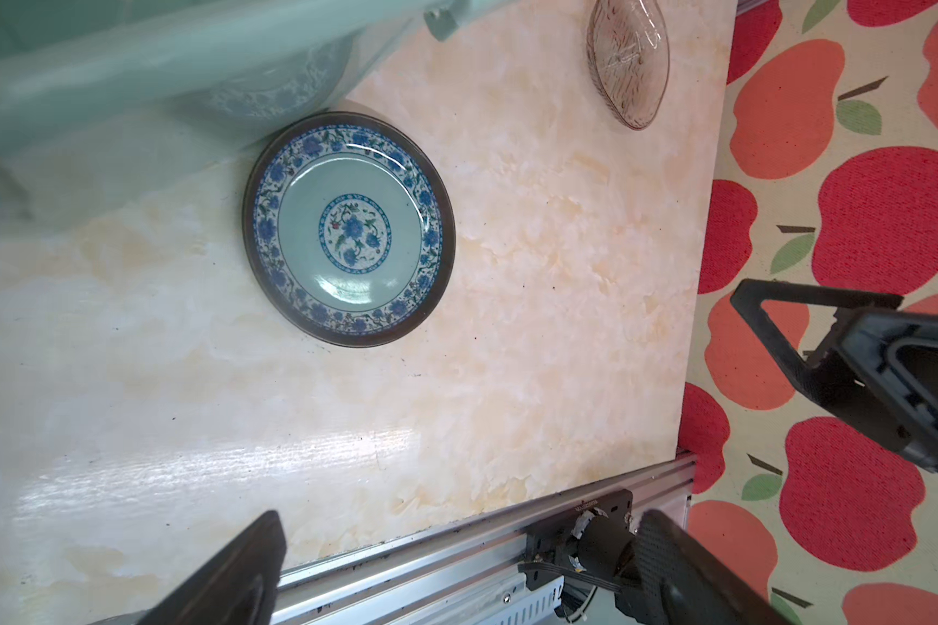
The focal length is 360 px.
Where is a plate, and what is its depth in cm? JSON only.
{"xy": [348, 226], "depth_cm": 26.5}
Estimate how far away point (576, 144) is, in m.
0.398
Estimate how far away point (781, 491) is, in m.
0.549
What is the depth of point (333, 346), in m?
0.270
